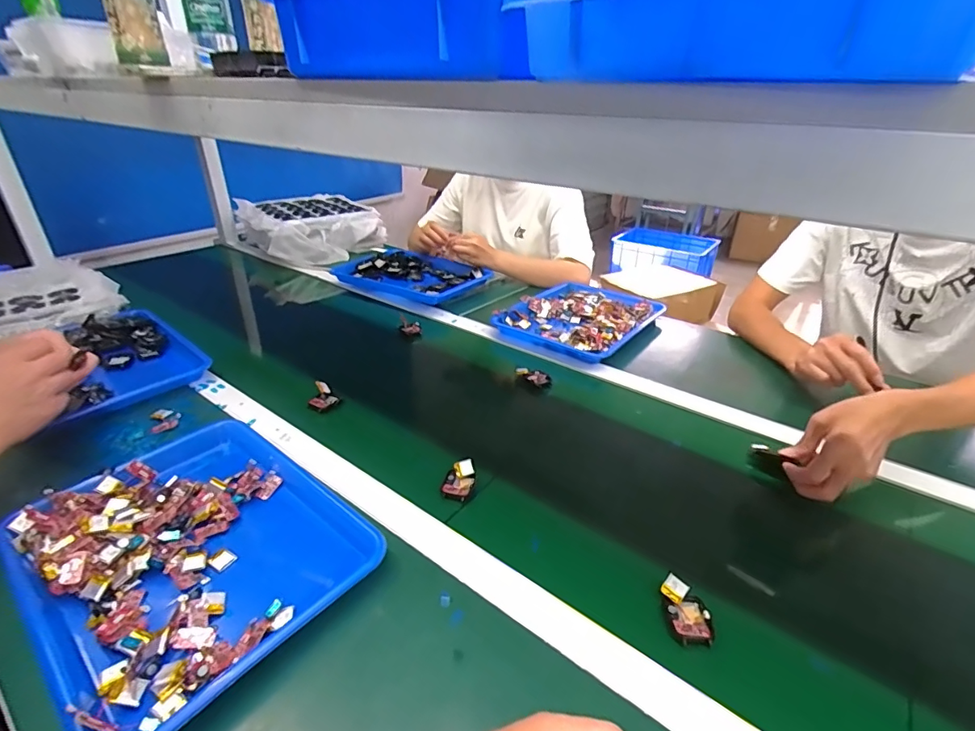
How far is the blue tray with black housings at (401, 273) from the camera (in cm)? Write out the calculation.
Endpoints: (330, 272), (492, 275)
True size: about 39.6 cm
Size in the image = sqrt((492 - 330)^2 + (275 - 272)^2) = 162 px
Focal length: about 490 px
Depth = focal length * true size / size in the image = 490 * 39.6 / 162 = 119.8 cm
